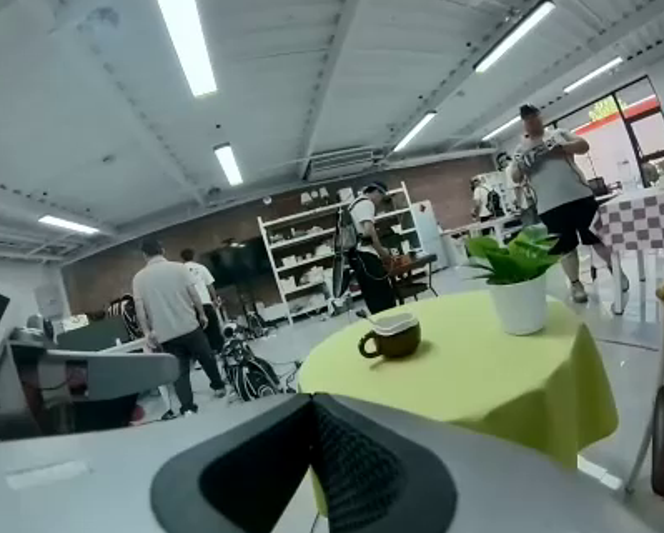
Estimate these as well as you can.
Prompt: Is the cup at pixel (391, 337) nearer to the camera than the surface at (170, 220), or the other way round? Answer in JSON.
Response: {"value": "cup at pixel (391, 337)"}

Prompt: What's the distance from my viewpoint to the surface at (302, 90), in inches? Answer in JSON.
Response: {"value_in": 96.5}

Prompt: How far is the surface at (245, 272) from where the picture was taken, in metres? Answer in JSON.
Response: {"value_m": 4.253}

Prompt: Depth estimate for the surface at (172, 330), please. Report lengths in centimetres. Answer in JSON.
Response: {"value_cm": 167.9}

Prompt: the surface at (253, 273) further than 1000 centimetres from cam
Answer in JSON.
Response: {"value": false}

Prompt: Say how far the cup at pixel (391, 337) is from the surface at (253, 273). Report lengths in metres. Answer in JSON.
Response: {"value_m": 4.104}

